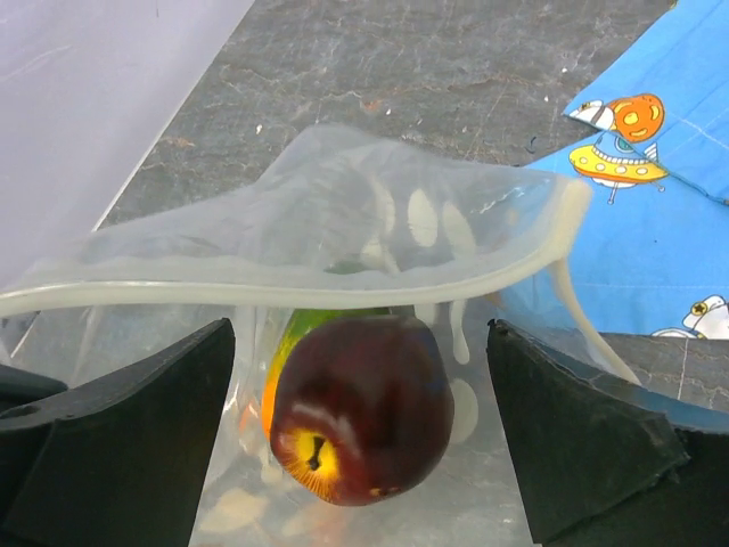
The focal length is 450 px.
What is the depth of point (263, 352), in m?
0.329
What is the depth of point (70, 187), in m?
0.544
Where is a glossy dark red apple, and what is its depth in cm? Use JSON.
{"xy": [362, 421], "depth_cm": 15.0}
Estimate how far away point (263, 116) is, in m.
0.441
